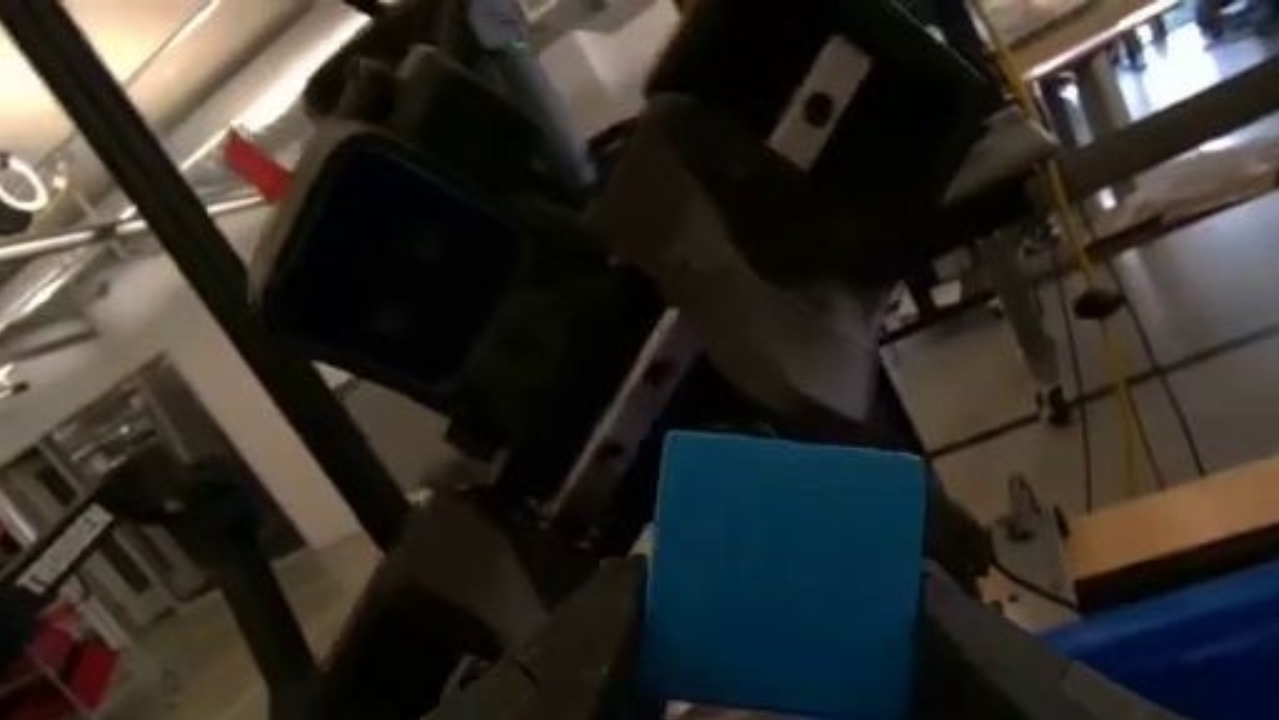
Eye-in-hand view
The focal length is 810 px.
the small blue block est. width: 2.9 cm
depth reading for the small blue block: 8.9 cm
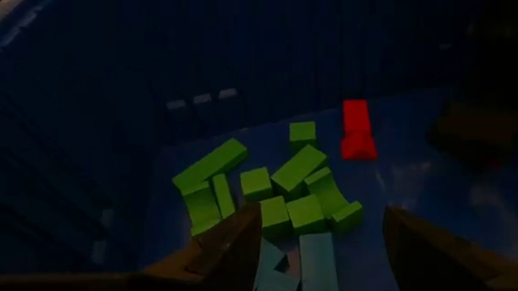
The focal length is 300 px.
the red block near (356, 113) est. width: 3.1 cm
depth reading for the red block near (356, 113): 37.6 cm
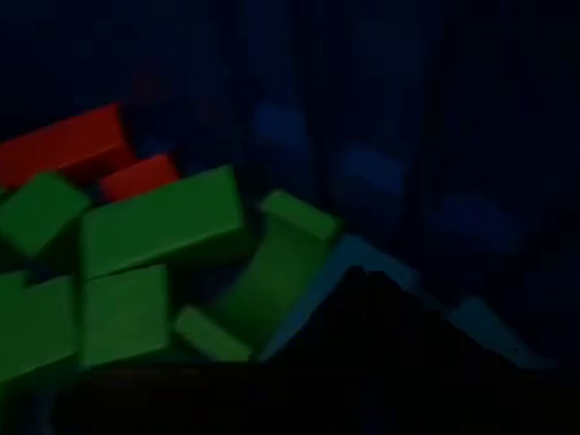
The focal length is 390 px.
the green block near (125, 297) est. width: 2.6 cm
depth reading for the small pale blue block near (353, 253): 12.3 cm
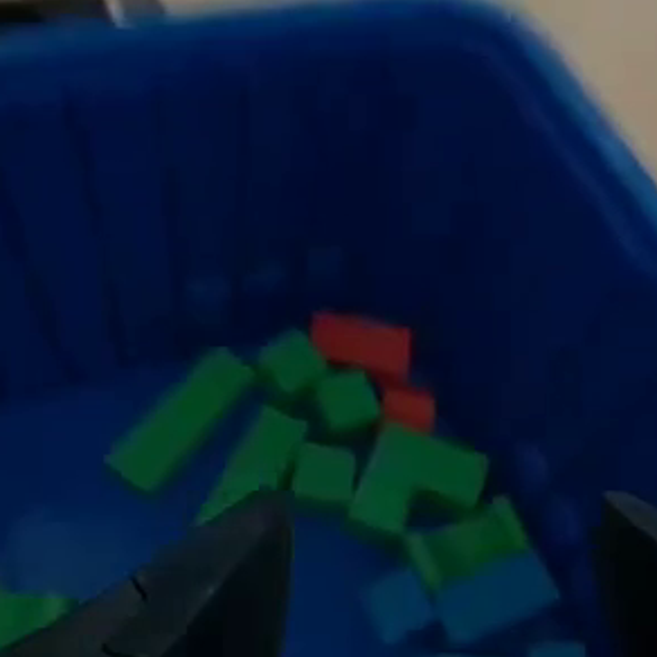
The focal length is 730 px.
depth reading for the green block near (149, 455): 37.0 cm
